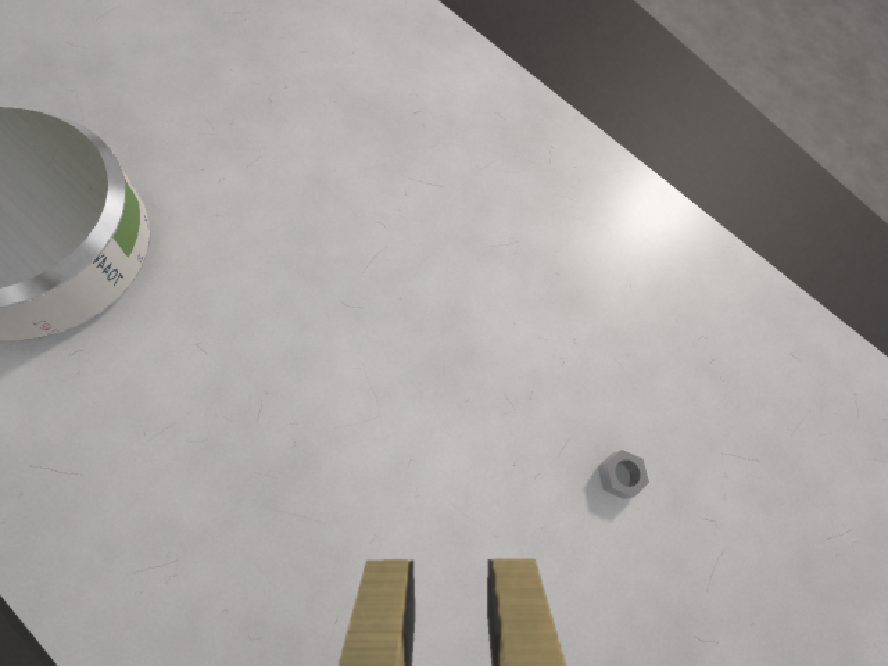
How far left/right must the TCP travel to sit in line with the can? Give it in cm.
Left: 13.3 centimetres.

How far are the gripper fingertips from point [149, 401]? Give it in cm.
Approximately 14.6 centimetres.

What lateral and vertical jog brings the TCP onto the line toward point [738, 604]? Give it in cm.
Right: 11.2 centimetres / down: 7.8 centimetres.

